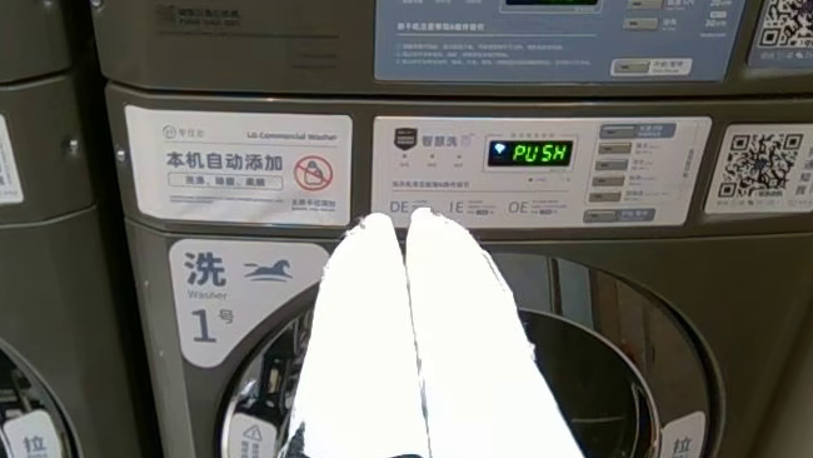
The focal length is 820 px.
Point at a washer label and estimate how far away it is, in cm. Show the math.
Pixel: (502, 172)
Edges: (373, 172), (697, 172)
Span in the image = 697 - 373 = 324 px
Actual span ≈ 27.7 cm
Depth = focal length * actual span / span in the image = 820 * 27.7 / 324 = 70.1 cm
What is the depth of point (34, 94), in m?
0.69
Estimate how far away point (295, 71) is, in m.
0.64
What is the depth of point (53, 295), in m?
0.80
